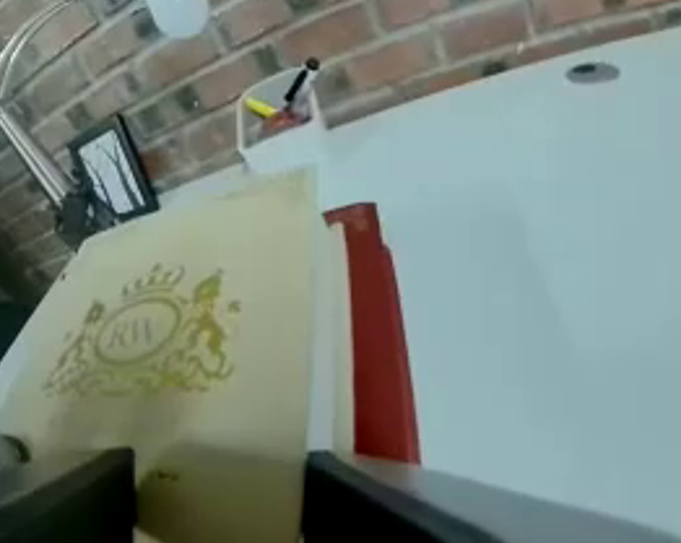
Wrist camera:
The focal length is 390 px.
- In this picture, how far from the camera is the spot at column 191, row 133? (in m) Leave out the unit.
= 0.497
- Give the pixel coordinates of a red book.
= column 378, row 346
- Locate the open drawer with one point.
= no open drawer in view
